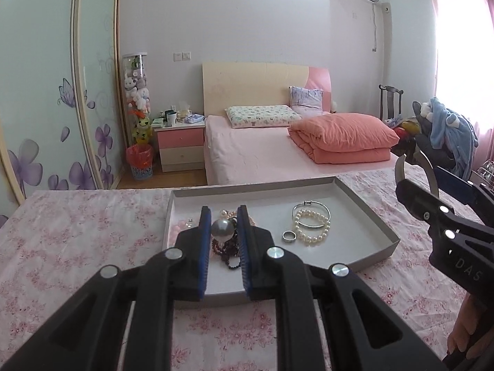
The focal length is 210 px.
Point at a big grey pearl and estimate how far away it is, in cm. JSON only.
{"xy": [222, 228], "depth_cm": 12.2}
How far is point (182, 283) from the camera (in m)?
0.064
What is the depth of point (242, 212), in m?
0.113
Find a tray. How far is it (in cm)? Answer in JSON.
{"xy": [358, 240], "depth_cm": 27.4}
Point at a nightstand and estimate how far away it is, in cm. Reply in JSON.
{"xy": [181, 142], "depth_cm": 197.5}
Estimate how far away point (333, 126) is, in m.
1.199
